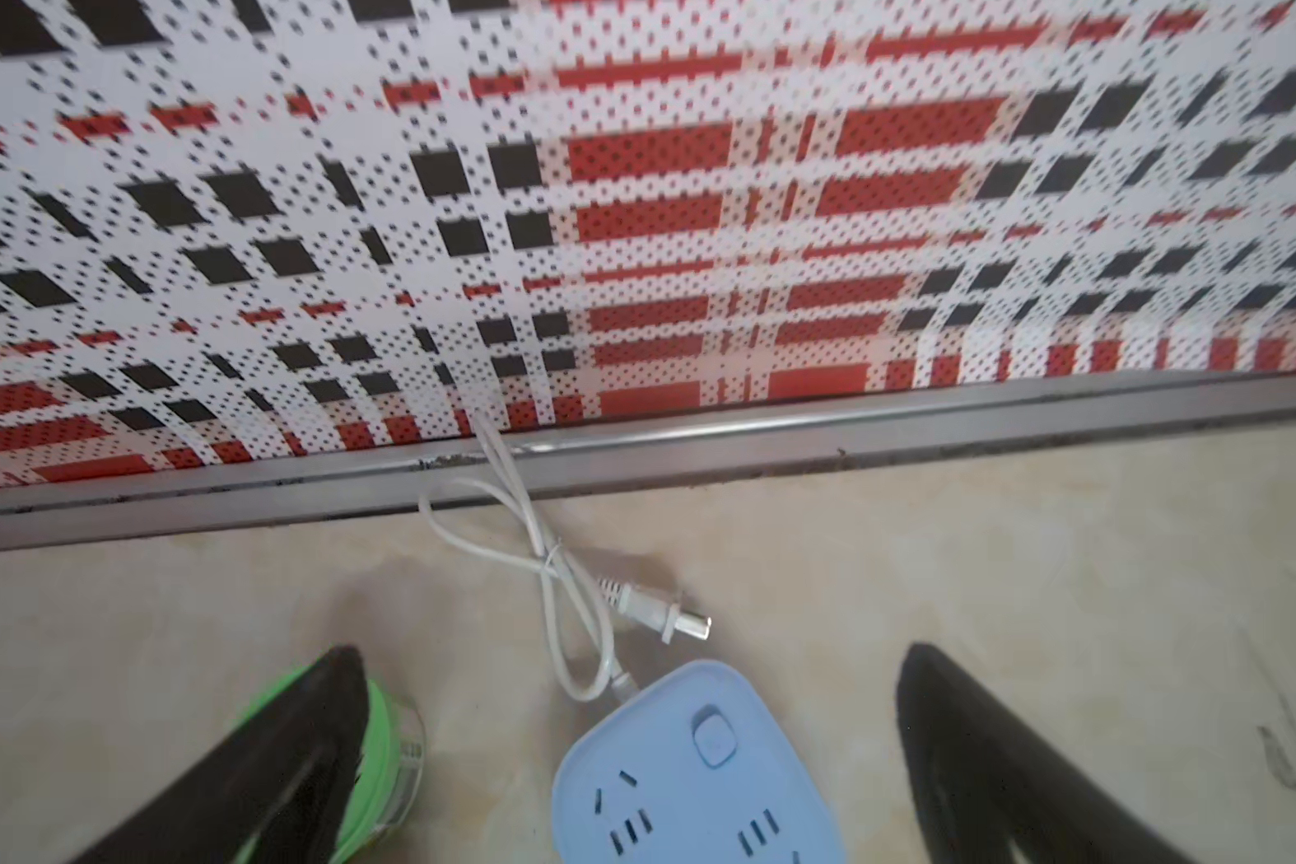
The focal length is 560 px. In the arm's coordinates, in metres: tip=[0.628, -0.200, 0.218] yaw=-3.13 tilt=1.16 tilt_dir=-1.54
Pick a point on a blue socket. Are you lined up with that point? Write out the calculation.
Blue socket: pixel (691, 774)
Where the gripper would land if it went straight down: (640, 784)
Error right in the image ≈ 0.020 m
Error up in the image ≈ 0.003 m
Image right, in the arm's axes = (cos(yaw), sin(yaw)) = (cos(-3.13), sin(-3.13)) = (-1.000, -0.012)
Image up, in the arm's axes = (-sin(yaw), cos(yaw)) = (0.012, -1.000)
Move = error right * image right + error up * image up = 0.020 * (-1.000, -0.012) + 0.003 * (0.012, -1.000) = (-0.020, -0.003) m
Goal = tip + move = (0.628, -0.200) + (-0.020, -0.003) = (0.608, -0.203) m
Distance to move = sqrt((-0.020)^2 + (-0.003)^2) = 0.02022 m
Lined up (within 0.02 m)? 0.02022 >= 0.02, so no
